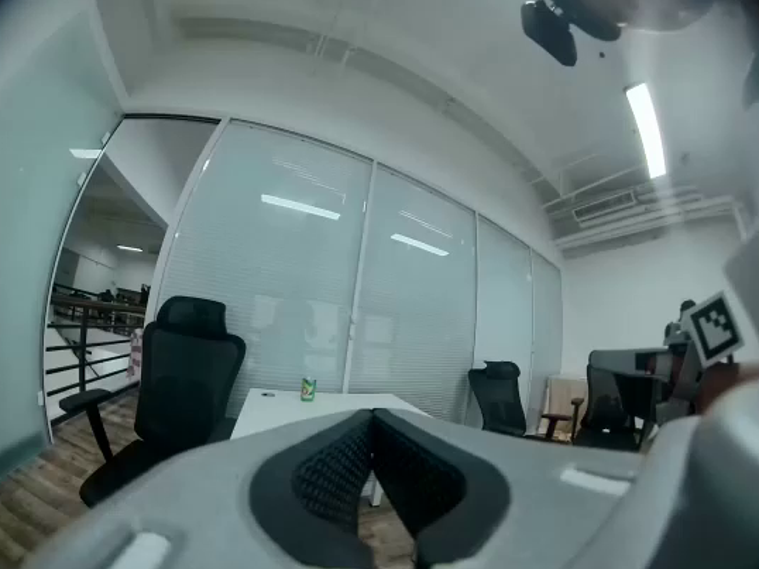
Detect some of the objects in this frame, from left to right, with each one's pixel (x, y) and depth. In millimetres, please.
1. green can: [308, 388], 915 mm
2. black office chair: [495, 390], 1504 mm

